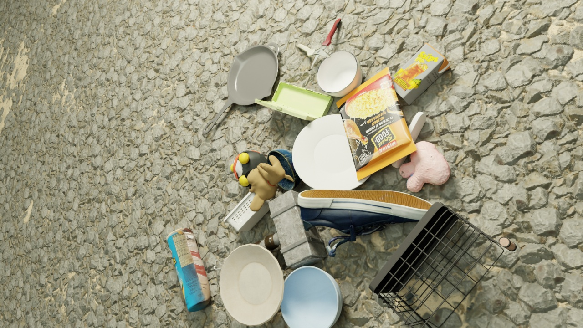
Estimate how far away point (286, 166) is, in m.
1.049
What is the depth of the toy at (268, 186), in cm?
104.8
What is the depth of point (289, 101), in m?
1.097
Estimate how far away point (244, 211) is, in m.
1.092
